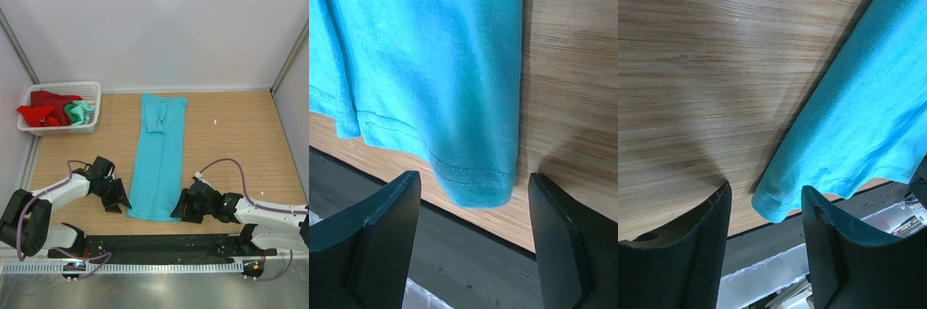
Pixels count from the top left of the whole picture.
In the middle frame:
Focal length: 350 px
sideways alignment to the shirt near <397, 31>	Left by 3.1 cm
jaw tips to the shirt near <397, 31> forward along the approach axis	4.3 cm
